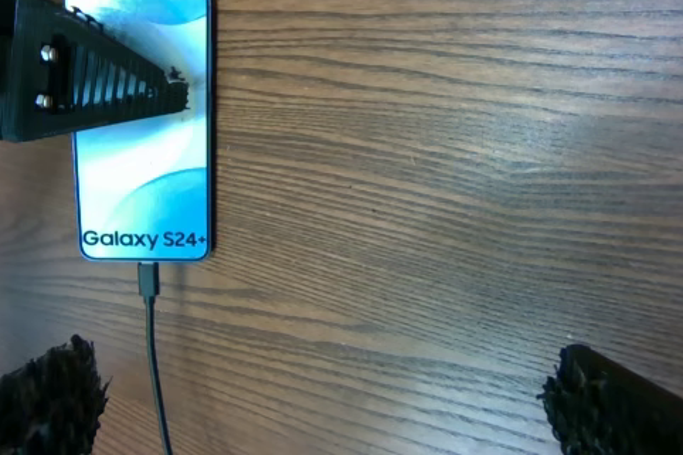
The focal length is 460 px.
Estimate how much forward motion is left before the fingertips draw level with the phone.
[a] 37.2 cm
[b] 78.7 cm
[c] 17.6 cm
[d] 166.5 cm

c

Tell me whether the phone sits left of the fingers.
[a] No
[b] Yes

b

